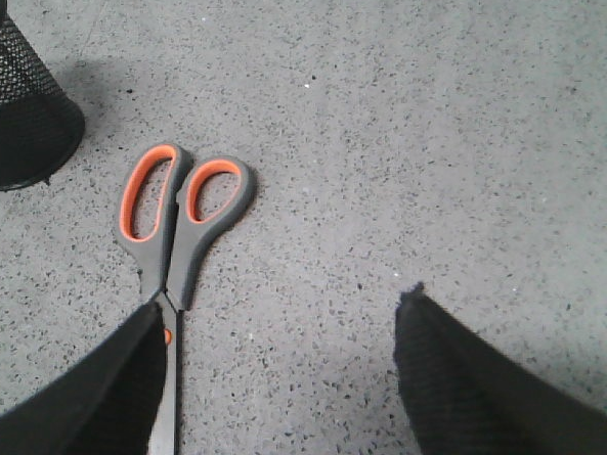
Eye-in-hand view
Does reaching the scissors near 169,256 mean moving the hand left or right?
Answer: Going by the photo, left.
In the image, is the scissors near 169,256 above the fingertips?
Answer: Yes.
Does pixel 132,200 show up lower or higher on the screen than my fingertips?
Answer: In the camera image, pixel 132,200 appears higher than the fingertips.
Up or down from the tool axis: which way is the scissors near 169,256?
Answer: The gripper should go down.
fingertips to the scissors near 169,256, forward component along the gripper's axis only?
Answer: 0.142 m more.
